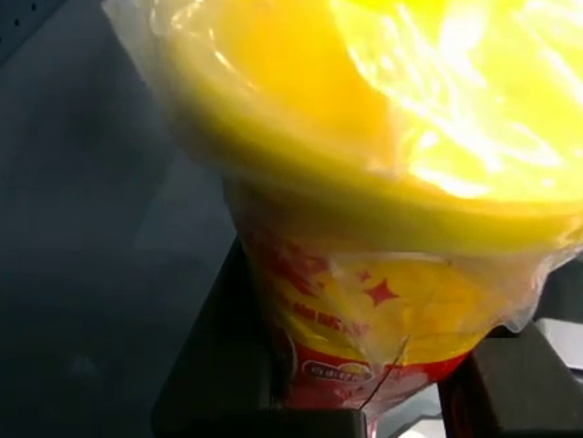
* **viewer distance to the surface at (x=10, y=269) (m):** 0.257
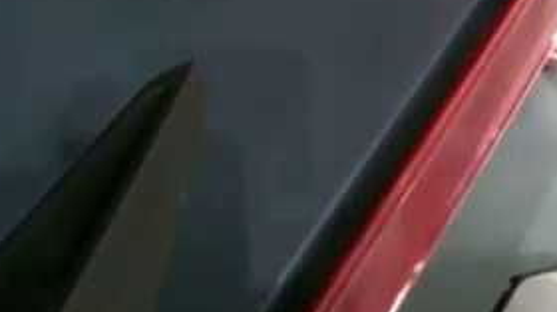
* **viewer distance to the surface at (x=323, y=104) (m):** 0.189
